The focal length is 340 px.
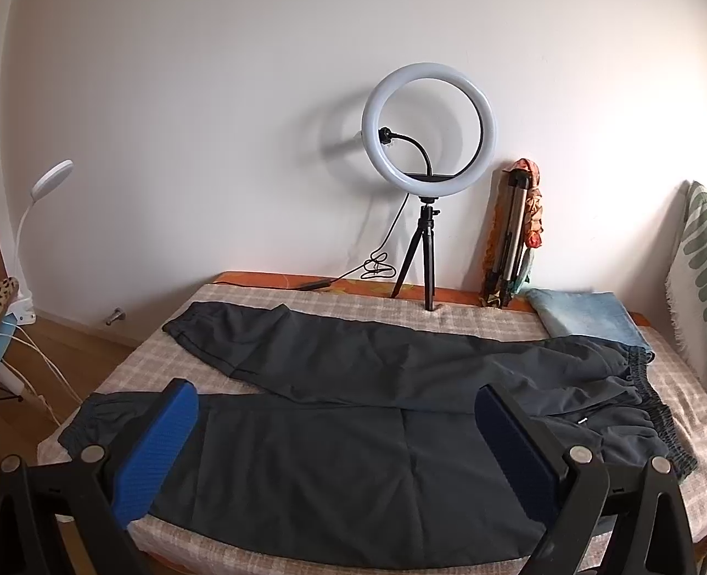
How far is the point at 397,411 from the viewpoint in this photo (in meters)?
0.412

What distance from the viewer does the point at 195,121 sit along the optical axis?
0.658 meters

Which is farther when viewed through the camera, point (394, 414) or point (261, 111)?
point (261, 111)

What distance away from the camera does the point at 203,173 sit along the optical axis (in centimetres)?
71.6

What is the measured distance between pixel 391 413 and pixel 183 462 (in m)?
0.264

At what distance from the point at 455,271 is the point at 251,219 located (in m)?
0.484

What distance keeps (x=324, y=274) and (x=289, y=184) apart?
0.226m

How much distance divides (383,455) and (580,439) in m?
0.274

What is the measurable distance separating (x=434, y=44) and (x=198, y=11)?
1.777 ft

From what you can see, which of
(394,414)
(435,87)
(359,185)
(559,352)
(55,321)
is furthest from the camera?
(55,321)

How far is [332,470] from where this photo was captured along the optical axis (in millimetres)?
332

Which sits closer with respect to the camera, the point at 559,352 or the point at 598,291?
the point at 559,352

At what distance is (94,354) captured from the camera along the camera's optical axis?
0.957 metres

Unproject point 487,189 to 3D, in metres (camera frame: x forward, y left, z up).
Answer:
(0.648, -0.282, 0.203)

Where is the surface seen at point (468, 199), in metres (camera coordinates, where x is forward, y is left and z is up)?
(0.665, -0.243, 0.182)

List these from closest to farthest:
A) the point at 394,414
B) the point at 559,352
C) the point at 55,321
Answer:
the point at 394,414, the point at 559,352, the point at 55,321

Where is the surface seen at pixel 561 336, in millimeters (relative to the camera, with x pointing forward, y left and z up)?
(526, -380, -89)

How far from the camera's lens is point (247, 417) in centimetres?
39.2

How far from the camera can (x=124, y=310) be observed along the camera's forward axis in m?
0.966

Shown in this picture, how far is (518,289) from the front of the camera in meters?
0.650

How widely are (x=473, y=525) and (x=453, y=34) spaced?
2.561ft

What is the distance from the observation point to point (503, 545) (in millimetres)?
238

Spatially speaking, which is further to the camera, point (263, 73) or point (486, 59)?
point (263, 73)
